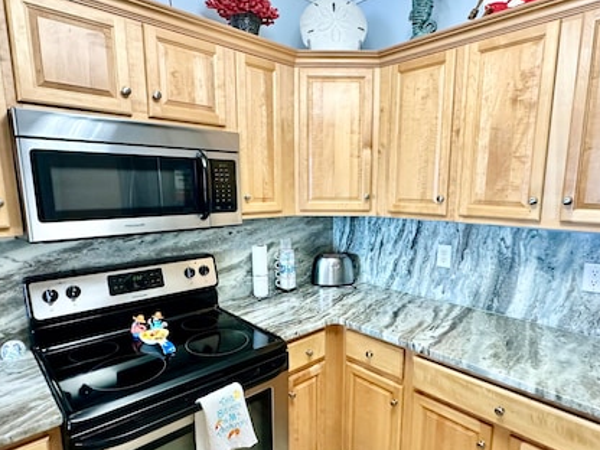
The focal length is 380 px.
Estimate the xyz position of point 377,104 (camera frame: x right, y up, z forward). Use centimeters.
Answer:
(39, 59, 193)

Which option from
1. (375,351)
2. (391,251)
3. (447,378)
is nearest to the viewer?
(447,378)

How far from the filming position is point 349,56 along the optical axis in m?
1.93

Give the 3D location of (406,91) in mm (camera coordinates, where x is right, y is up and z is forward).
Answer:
(509, 622, 1828)

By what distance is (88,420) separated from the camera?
1075 millimetres

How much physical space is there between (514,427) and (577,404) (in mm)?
250

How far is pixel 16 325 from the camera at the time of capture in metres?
1.52

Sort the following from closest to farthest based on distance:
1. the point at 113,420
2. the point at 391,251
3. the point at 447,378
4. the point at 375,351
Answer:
the point at 113,420 → the point at 447,378 → the point at 375,351 → the point at 391,251

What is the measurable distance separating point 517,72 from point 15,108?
1.70 metres

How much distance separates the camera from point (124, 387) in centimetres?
122

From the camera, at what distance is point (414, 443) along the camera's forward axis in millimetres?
1604

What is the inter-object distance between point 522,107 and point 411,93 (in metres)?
0.51

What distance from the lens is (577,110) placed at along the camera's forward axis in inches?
51.2

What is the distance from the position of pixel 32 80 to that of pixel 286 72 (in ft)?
3.42

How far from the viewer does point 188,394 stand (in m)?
1.26

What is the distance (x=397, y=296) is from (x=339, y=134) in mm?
953

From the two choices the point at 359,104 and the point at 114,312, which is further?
the point at 359,104

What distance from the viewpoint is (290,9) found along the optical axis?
2286mm

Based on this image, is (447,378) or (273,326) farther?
(273,326)

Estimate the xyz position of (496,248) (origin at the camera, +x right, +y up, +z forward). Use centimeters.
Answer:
(97, -12, 181)

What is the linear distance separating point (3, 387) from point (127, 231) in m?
0.60

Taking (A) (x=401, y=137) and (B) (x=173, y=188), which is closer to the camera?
(B) (x=173, y=188)

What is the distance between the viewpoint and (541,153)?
139 cm
